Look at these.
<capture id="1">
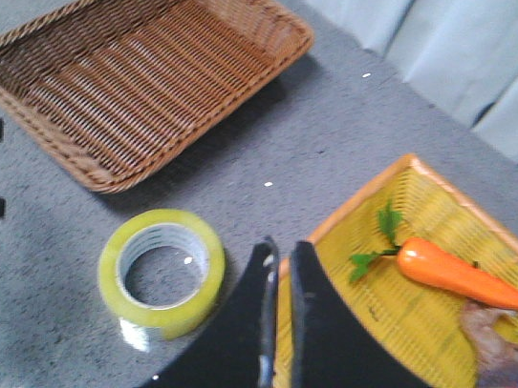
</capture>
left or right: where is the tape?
left

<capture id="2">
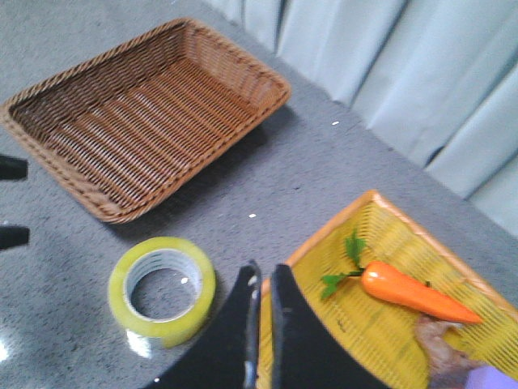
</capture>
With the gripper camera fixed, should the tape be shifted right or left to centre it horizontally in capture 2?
right

